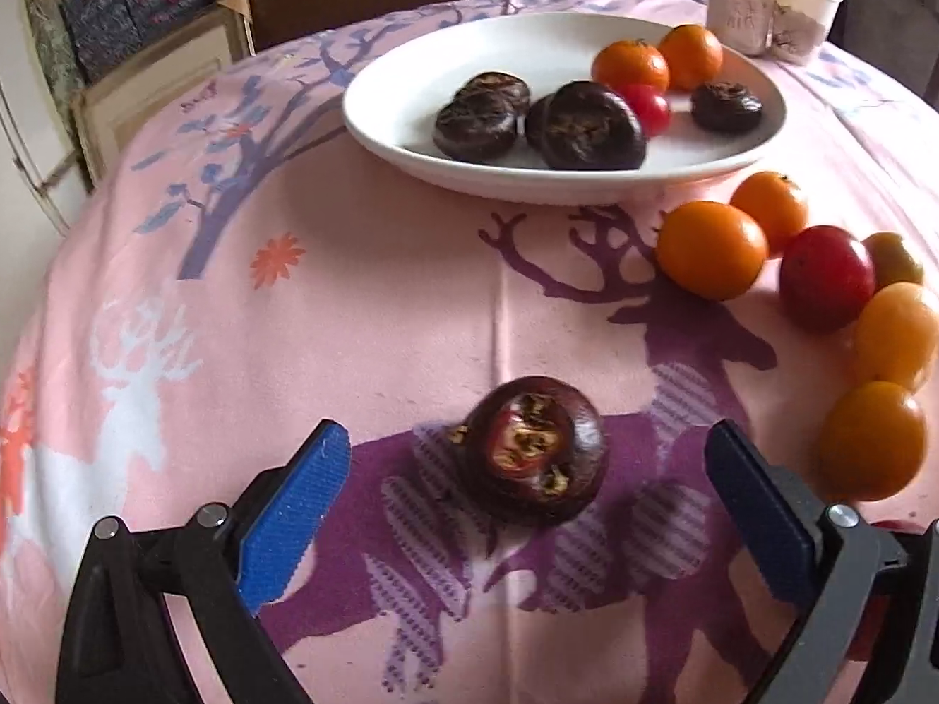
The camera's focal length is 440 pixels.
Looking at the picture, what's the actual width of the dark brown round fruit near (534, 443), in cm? Approximately 3.8 cm.
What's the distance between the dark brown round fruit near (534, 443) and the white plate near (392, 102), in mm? About 222 mm.
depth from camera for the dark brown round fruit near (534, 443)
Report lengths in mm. Its depth is about 104 mm.
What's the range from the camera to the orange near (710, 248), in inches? Maybe 5.4 in.
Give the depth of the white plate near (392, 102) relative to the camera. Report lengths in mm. It's about 236 mm away.
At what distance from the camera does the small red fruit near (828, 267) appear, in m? It's roughly 0.123 m from the lens.
